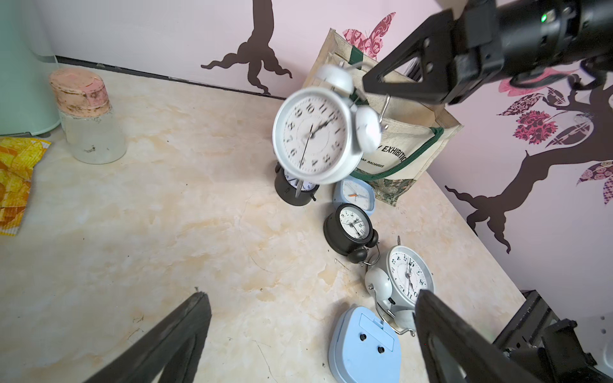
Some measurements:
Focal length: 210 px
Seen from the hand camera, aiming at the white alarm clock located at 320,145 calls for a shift up.
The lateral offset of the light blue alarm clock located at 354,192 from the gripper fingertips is 10.4 centimetres right.
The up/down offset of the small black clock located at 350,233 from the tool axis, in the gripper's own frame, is 17.1 centimetres down.
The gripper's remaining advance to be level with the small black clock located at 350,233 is 25.5 centimetres.
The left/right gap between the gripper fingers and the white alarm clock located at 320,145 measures 1.4 centimetres right.
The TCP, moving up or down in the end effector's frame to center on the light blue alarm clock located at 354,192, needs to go 14.8 centimetres down.
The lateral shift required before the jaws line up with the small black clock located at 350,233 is 7.7 centimetres right.
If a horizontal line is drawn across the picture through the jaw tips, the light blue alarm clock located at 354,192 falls above it.
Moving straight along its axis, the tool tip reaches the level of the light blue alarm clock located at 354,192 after 36.3 centimetres.
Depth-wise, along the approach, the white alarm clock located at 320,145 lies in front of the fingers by 18.6 centimetres.
